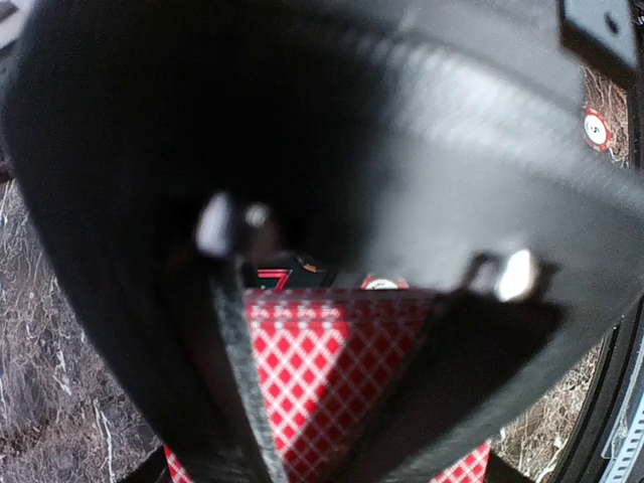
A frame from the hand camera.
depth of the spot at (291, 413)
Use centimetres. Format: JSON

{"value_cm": 5.4}

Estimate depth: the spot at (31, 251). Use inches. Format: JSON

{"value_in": 10.5}

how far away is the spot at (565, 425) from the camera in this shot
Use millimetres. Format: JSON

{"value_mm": 221}

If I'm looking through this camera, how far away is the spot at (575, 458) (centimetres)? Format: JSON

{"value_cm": 21.6}

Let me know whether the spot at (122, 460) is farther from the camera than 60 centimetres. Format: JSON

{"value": false}

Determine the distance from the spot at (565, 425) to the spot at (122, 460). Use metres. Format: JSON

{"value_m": 0.407}

